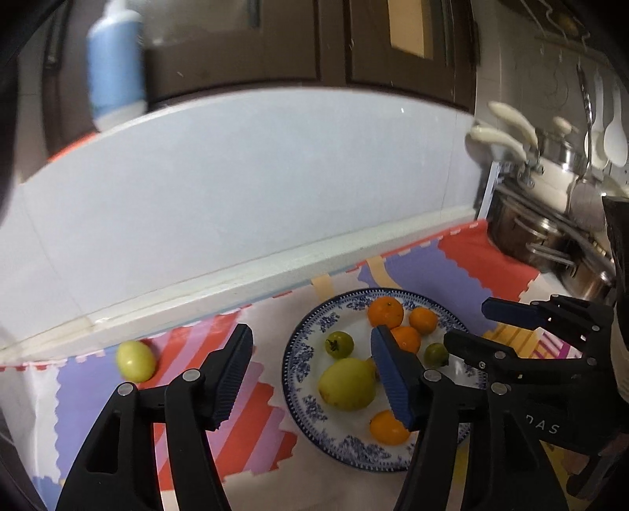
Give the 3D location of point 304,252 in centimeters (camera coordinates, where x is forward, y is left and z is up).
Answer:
(30.2, 0.9, 1.8)

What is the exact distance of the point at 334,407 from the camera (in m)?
0.192

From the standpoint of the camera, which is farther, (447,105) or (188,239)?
(447,105)

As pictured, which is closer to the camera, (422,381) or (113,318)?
(422,381)

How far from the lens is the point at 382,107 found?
0.756 feet

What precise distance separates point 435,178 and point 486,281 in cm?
18.9

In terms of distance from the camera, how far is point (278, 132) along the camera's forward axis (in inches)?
8.10

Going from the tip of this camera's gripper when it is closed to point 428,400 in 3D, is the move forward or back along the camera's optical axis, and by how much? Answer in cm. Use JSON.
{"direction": "back", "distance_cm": 7.0}

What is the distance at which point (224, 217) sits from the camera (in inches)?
9.18

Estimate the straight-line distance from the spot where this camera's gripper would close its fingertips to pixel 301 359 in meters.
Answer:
0.115

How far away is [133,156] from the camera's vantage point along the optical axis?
154mm

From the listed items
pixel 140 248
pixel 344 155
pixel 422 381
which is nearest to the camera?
pixel 422 381

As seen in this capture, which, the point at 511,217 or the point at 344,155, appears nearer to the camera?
the point at 344,155

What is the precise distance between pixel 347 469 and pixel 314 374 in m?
0.100

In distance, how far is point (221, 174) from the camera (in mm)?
207

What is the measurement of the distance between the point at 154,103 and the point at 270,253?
0.762ft

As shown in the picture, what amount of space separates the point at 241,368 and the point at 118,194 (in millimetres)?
201

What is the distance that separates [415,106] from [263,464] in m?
0.429

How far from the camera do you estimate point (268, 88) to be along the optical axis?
0.224m

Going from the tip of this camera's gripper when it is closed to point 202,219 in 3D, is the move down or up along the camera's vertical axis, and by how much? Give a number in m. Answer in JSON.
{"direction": "up", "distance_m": 0.083}

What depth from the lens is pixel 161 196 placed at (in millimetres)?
189

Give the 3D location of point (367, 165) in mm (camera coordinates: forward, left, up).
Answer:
(272, -68, 124)

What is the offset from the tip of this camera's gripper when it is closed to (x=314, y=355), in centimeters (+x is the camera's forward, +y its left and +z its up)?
(10.5, -0.3, -5.6)

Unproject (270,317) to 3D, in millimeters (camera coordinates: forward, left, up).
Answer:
(279, 49, -60)

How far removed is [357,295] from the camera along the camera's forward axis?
0.296m

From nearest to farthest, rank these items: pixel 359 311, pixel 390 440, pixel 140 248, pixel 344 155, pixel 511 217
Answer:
pixel 390 440 → pixel 140 248 → pixel 344 155 → pixel 359 311 → pixel 511 217

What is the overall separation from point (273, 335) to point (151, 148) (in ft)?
0.759
